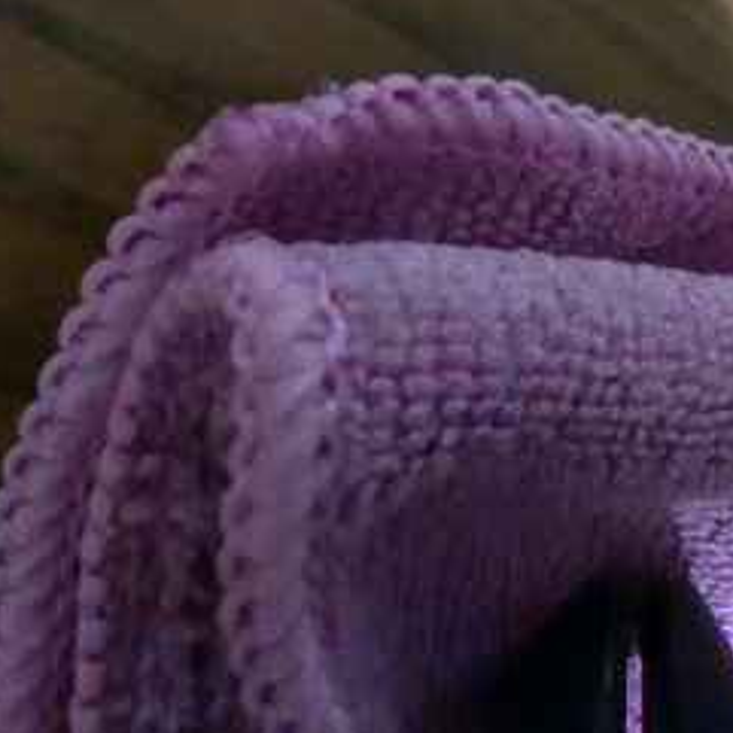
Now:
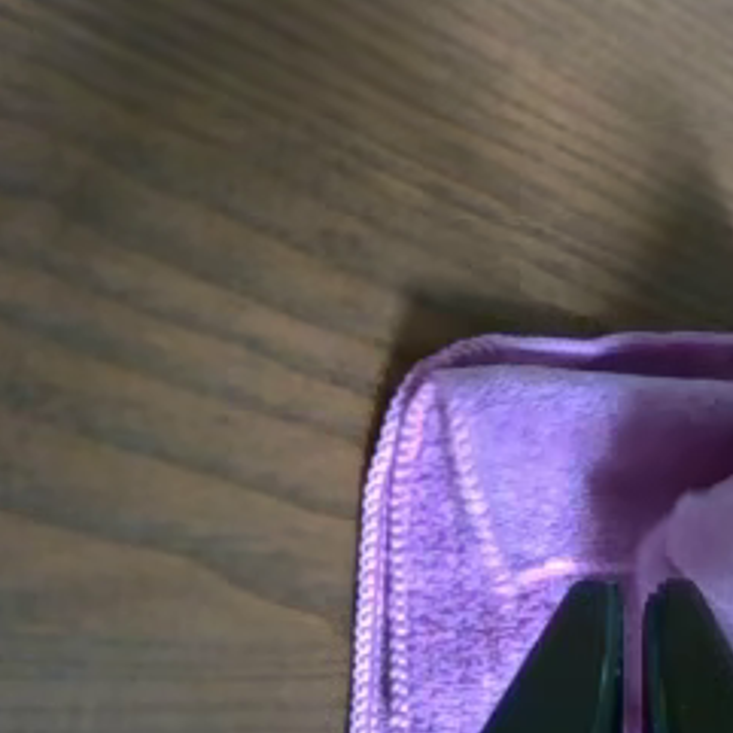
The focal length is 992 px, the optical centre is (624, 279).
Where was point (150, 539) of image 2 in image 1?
out of view
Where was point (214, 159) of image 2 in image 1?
out of view
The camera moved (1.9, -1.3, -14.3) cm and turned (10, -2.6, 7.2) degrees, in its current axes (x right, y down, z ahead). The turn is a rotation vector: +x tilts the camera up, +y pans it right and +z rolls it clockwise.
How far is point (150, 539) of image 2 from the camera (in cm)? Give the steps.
In image 1: out of view, so can't triangulate
Depth by eye: about 17.3 cm
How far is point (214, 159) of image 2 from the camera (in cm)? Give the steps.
In image 1: out of view, so can't triangulate
Depth by eye: about 18.4 cm
